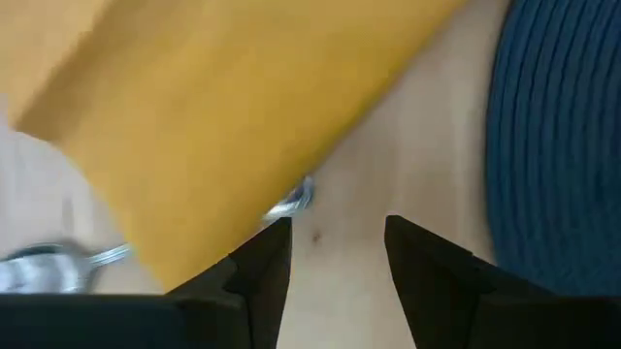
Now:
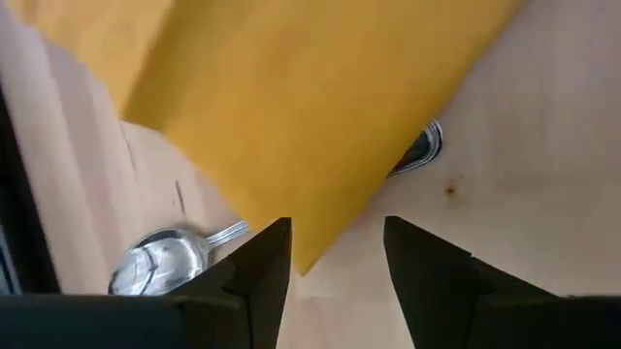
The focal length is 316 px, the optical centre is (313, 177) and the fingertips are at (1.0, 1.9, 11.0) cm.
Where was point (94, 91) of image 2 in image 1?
out of view
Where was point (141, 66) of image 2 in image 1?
[45, 80]
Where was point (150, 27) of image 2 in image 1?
[63, 46]
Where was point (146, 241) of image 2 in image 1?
[15, 256]
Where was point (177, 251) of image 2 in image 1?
[53, 268]
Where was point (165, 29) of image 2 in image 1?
[76, 55]
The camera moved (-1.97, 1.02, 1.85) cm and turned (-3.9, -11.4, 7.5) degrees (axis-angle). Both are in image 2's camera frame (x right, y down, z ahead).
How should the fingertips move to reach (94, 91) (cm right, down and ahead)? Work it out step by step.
Same point in image 1: out of view, so can't triangulate
Depth by eye ≈ 17.1 cm
Right of the camera ≈ -12.0 cm
Down from the camera ≈ -4.7 cm
Offset = (right, down, depth) − fingertips = (-12.0, -4.7, 17.1) − (1.0, 1.9, 11.0) = (-13.0, -6.6, 6.1) cm
Would closing now pinch that exact spot? no
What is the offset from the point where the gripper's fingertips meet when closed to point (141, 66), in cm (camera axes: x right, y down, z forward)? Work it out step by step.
Same point in image 1: (45, 80)
Lens distortion: small
With the camera's turn undone = (45, 80) rotated by (3.9, 11.4, -7.5) degrees = (125, 99)
Parallax in y = 99 − 66 = 33 px
Pixels from centre = 99 − 177 = -78 px
Depth = (focal length × move down − pixels from centre × move ahead) / parallax = (316 × 1.02 − (-78) × 1.85) / 33 = (322.32 − (-144.3)) / 33 = 466.62 / 33 = 14.1 cm
Right of the camera = (x − centre x) × depth / focal length = (141 − 313) × 14.1 / 316 = -7.7 cm
Down from the camera = (y − centre y) × depth / focal length = (66 − 177) × 14.1 / 316 = -5.0 cm
Offset = (right, down, depth) − fingertips = (-7.7, -5.0, 14.1) − (1.0, 1.9, 11.0) = (-8.7, -6.9, 3.1) cm
Would closing now pinch that exact spot? no
